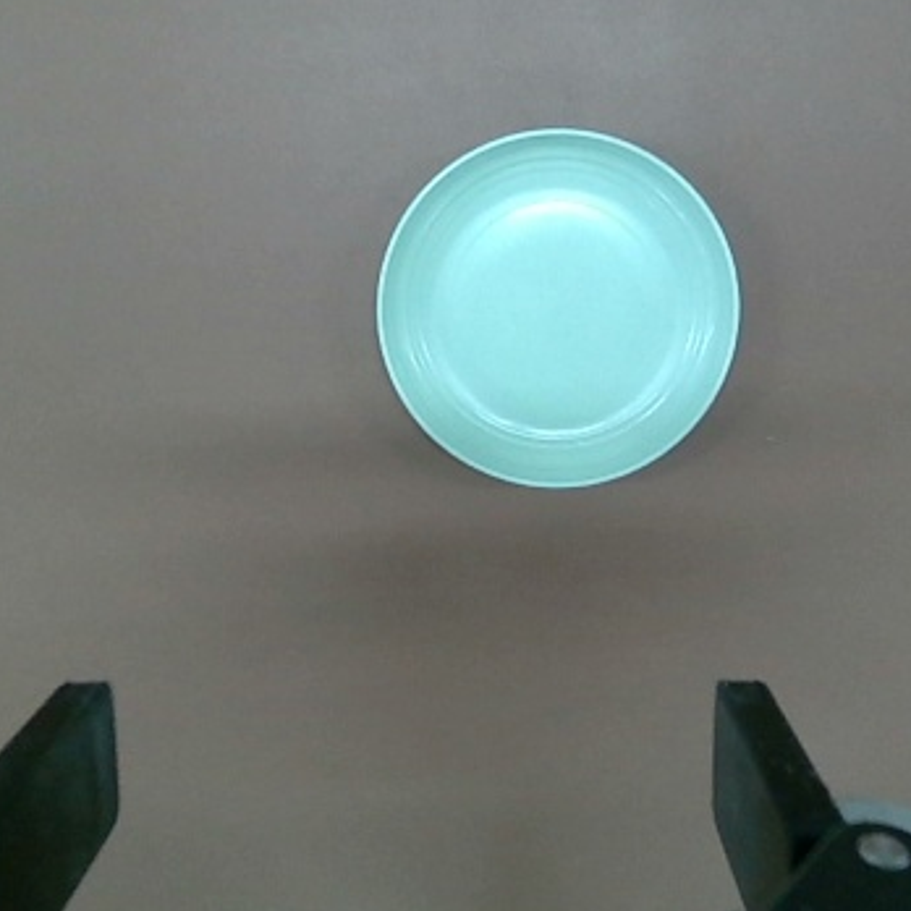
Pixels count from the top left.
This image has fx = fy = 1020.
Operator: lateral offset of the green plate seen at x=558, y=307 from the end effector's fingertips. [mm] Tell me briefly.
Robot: 53 millimeters to the right or so.
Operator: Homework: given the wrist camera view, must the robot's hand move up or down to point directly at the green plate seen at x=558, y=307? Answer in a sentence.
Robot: Camera frame says up.
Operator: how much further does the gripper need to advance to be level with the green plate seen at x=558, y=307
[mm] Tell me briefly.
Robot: Around 410 millimeters forward.
